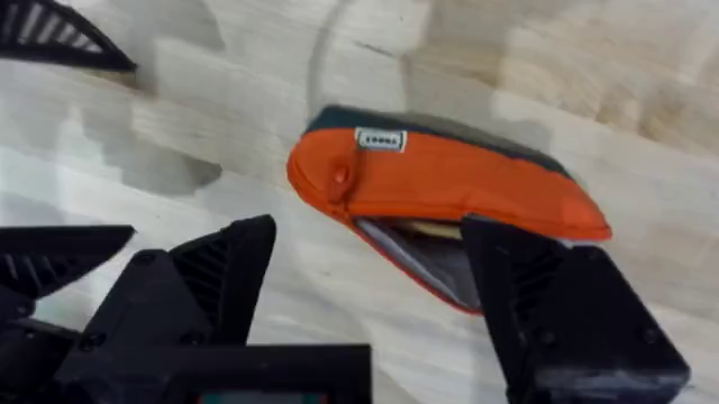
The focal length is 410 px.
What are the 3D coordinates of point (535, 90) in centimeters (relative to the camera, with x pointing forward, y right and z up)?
(31.6, 13.1, 8.2)

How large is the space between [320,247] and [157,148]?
16.8 cm

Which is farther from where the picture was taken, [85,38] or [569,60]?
[569,60]

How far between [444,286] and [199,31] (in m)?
0.266

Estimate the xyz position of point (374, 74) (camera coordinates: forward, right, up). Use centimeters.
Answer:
(32.1, 0.8, 9.5)

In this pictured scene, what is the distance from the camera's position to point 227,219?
1.249 ft

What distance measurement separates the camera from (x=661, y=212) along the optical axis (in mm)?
345

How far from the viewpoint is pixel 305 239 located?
0.383 meters

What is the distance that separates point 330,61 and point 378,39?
0.130ft

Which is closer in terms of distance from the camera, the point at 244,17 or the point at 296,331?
the point at 244,17

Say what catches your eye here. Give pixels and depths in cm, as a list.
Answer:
- bag (451, 184): 26.4 cm

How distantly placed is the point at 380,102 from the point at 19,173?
1.116 ft

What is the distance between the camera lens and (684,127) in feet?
1.041

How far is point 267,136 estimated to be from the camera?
0.347 meters

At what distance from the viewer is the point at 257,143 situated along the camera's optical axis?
350mm

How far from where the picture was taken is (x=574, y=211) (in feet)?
0.876

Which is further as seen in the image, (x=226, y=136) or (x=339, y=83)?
(x=226, y=136)

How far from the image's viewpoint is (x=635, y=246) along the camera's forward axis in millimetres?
359
